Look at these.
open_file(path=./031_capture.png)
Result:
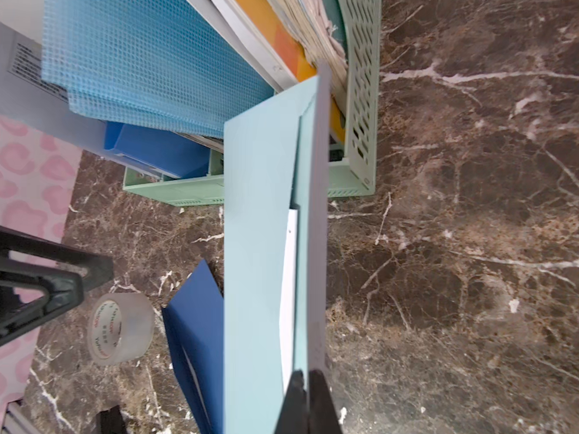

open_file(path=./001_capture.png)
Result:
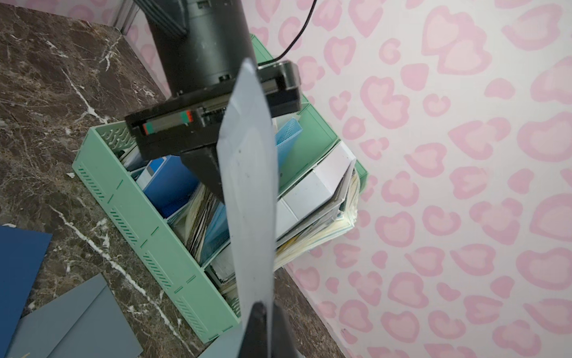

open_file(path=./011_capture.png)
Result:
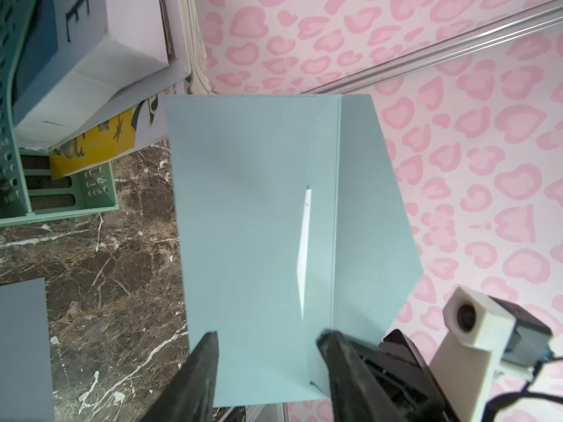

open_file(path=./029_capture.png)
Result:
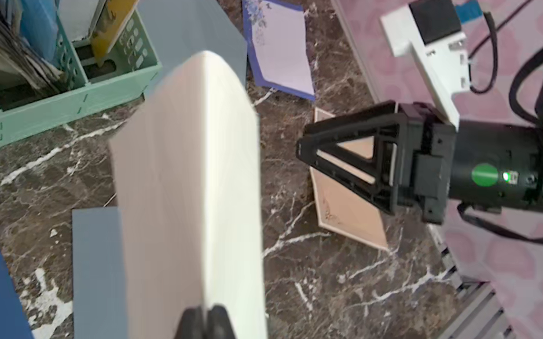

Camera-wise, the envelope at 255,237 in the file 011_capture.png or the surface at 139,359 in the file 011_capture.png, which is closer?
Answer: the envelope at 255,237 in the file 011_capture.png
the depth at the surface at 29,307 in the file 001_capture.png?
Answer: 28.7 cm
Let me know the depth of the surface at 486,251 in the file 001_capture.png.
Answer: 51.8 cm
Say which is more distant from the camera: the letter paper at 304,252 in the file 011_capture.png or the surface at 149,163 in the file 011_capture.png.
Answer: the surface at 149,163 in the file 011_capture.png
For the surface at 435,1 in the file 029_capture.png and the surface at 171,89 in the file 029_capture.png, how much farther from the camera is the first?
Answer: 16.4 cm
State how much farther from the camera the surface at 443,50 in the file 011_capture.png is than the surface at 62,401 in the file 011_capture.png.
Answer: 24.0 cm
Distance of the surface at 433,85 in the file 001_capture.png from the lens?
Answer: 48.1 cm
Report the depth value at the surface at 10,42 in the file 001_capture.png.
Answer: 42.5 cm
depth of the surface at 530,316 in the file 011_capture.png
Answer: 17.1 cm
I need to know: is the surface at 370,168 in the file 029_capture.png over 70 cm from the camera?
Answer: no
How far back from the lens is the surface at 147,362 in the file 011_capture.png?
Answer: 39.8 cm
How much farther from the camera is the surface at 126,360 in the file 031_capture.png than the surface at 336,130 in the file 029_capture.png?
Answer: 14.0 cm
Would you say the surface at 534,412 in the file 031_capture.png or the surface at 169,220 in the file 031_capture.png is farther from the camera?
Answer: the surface at 169,220 in the file 031_capture.png
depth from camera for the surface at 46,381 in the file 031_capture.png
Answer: 59.4 cm
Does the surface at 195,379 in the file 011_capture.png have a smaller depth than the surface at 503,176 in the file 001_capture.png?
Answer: yes
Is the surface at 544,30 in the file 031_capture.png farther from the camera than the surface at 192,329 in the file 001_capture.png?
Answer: no
